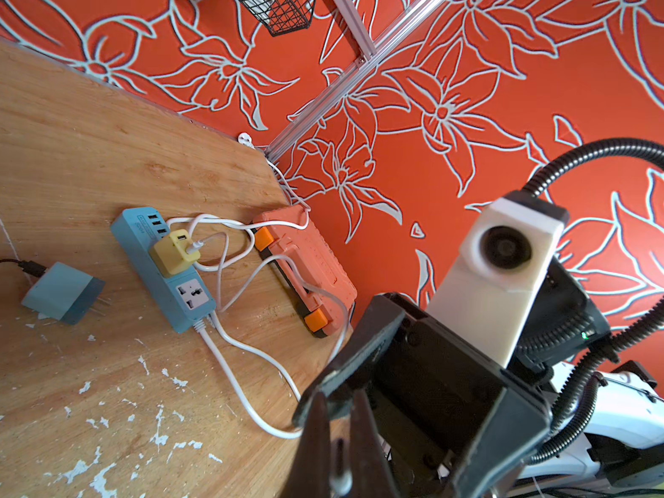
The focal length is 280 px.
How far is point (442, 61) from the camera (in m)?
0.727
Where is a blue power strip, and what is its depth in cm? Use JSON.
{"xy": [179, 293], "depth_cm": 36.0}
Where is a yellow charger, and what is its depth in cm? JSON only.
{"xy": [171, 258], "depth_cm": 33.9}
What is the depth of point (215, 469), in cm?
31.4
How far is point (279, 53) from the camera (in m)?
0.656
